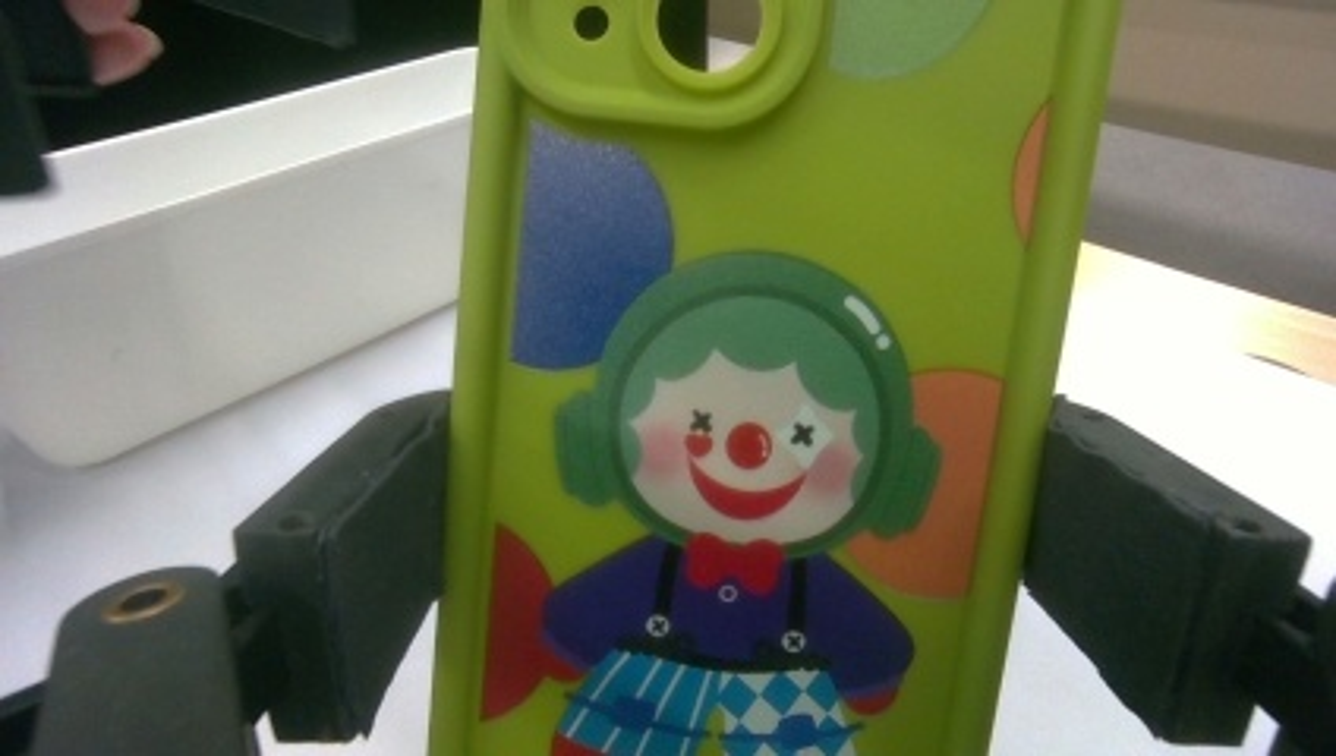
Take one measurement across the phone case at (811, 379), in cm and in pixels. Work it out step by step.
Physical size ≈ 6.9 cm
Opposite edges: (459, 356), (1050, 396)
Apparent size = √((1050 - 459)² + (396 - 356)²) = 592 px
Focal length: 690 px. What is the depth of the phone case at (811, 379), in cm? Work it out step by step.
Distance = focal length · physical size / apparent size = 690 · 6.9 / 592 = 8.0 cm
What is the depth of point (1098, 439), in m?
0.077
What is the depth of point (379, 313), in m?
0.330
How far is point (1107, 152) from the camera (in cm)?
204.4
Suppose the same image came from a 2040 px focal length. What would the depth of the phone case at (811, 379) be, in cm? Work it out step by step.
Distance = focal length · physical size / apparent size = 2040 · 6.9 / 592 = 23.8 cm
